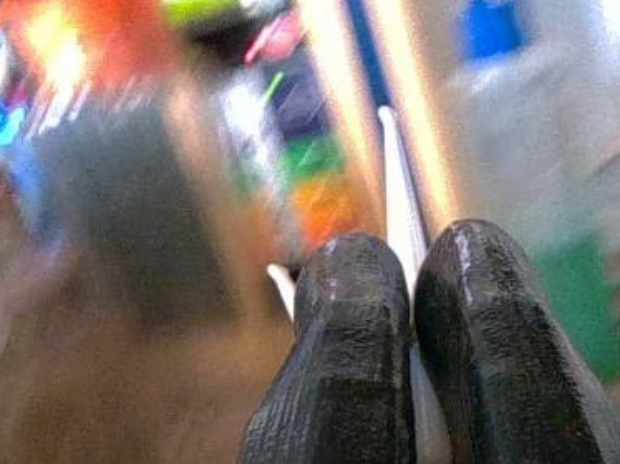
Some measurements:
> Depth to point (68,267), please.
313 millimetres
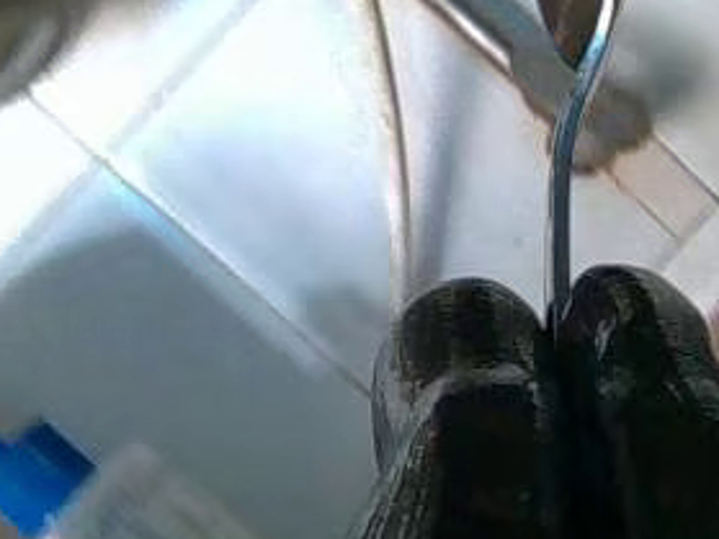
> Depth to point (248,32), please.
506 millimetres
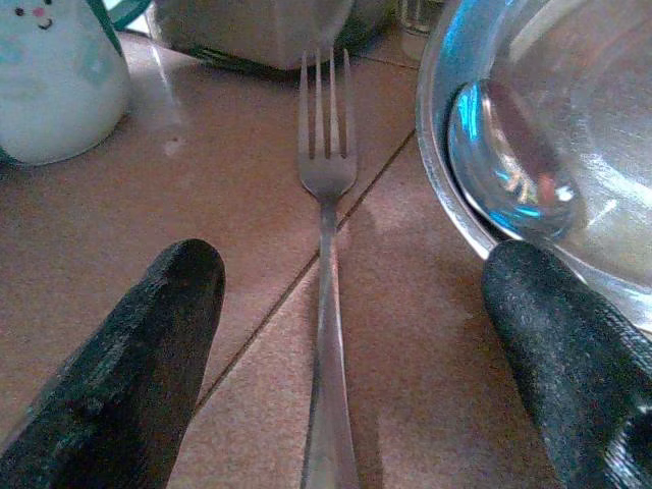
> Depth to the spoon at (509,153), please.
121 millimetres
